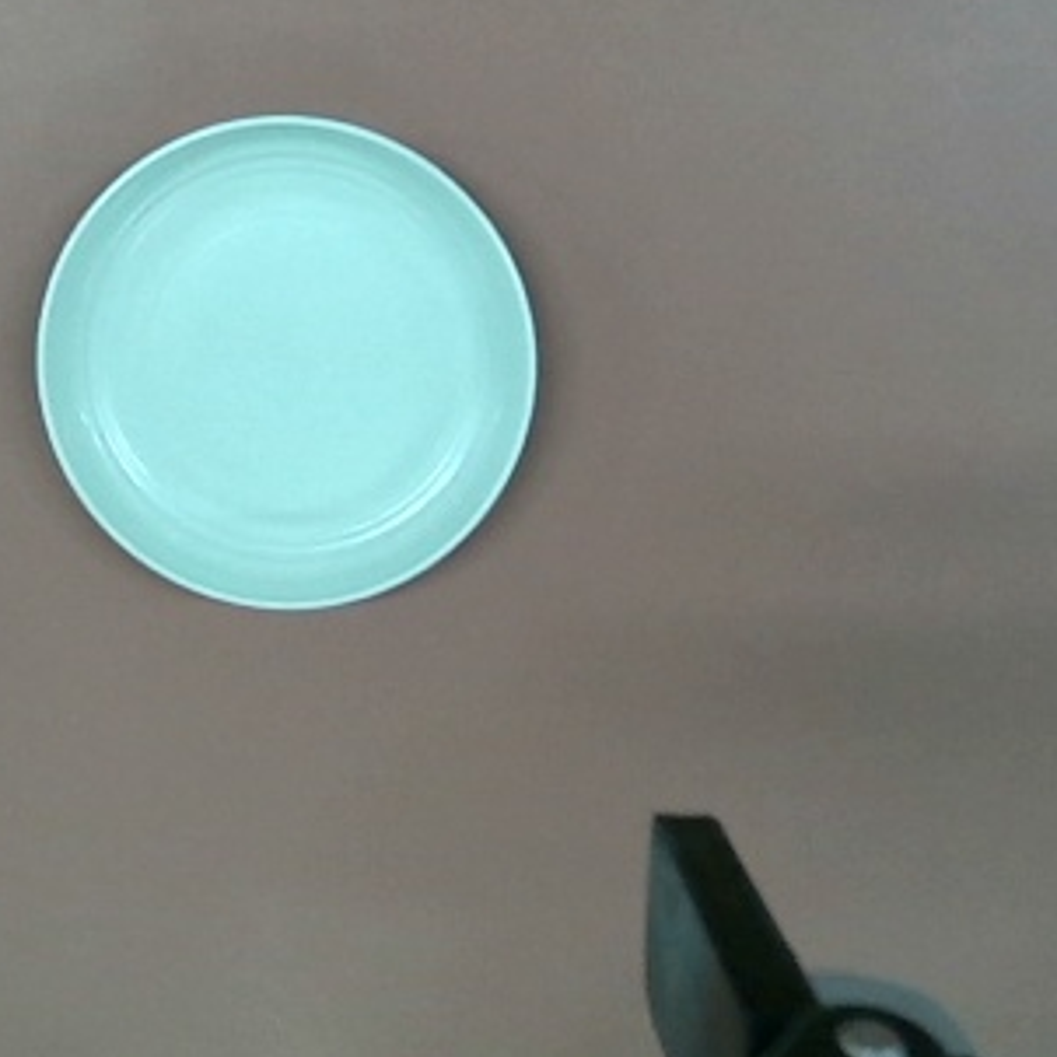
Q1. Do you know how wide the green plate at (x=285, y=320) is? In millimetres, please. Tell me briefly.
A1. Width-wise, the green plate at (x=285, y=320) comes in at 197 millimetres.

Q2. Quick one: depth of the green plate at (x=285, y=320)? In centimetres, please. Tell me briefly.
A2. Along the camera's viewing axis, the green plate at (x=285, y=320) is 55.3 centimetres out.

